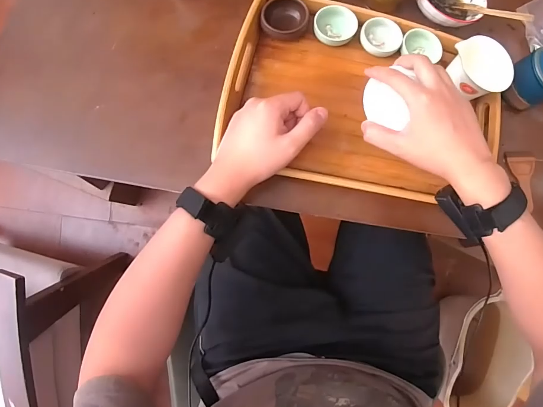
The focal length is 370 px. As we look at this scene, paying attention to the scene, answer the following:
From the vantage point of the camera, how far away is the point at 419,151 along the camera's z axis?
12.59 inches

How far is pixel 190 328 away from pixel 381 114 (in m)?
0.46

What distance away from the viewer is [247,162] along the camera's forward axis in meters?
0.36

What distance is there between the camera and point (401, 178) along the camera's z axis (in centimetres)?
45.1

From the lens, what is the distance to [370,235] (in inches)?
22.36

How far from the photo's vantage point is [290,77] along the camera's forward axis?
1.506 feet

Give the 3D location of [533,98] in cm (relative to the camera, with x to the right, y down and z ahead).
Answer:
(36.1, -16.0, 40.5)

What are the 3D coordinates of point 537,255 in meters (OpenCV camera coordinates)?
(0.242, 0.048, 0.269)

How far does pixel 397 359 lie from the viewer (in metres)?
0.48

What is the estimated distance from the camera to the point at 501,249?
0.976 ft

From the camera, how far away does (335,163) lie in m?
0.46

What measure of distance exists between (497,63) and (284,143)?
0.954ft

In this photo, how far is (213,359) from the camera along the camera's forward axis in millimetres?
503

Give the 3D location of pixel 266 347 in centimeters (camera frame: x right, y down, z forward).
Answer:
(-1.4, 20.1, 48.8)

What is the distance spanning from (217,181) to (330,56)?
0.773ft

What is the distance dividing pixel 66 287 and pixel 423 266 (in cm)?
73.3
